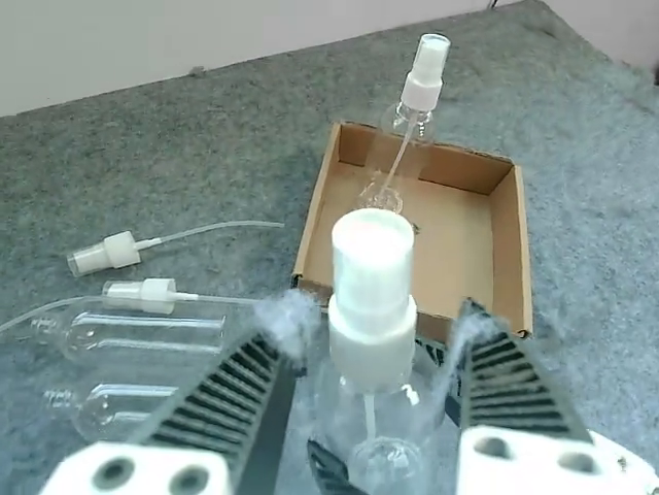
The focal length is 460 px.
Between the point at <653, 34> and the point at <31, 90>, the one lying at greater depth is the point at <653, 34>.
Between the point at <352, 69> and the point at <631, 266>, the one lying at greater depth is the point at <352, 69>.
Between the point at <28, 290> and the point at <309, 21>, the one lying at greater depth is the point at <309, 21>.
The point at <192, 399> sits ninety-four millimetres from the camera.
